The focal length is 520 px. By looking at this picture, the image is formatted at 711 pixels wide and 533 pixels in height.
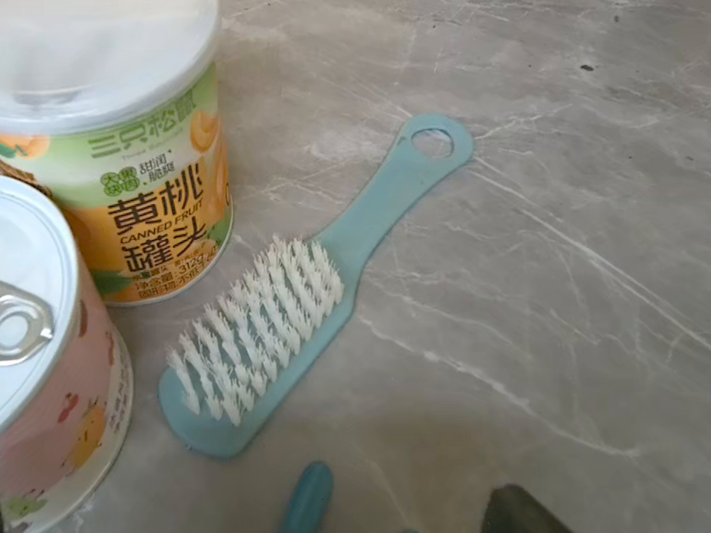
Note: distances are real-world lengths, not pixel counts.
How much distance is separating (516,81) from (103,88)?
0.706 ft

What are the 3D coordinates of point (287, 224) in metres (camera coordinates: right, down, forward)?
(-0.027, -0.016, 0.205)

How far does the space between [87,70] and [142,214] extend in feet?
0.139

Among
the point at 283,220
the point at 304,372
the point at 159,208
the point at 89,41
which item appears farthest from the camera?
the point at 283,220

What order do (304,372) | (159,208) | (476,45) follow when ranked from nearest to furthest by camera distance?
1. (159,208)
2. (304,372)
3. (476,45)

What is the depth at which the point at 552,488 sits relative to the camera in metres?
0.172

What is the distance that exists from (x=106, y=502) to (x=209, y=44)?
0.408 feet

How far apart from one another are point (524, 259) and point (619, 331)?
36mm

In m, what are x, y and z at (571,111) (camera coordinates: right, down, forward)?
(0.096, -0.069, 0.266)

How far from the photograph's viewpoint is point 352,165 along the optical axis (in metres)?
0.227

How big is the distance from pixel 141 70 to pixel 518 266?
153 mm

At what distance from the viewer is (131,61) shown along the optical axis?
0.382ft

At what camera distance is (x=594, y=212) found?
0.766 feet

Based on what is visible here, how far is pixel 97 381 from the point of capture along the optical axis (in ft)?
0.411

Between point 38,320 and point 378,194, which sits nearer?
point 38,320

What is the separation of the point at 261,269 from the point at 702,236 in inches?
6.74

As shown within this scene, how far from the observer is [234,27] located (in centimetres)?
26.8

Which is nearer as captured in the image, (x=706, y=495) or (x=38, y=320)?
(x=38, y=320)

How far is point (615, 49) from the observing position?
0.298 metres

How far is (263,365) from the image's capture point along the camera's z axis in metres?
0.161

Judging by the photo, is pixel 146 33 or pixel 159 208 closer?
pixel 146 33

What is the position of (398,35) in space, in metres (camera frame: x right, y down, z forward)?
(0.021, -0.116, 0.283)

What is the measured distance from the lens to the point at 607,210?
23.5 centimetres
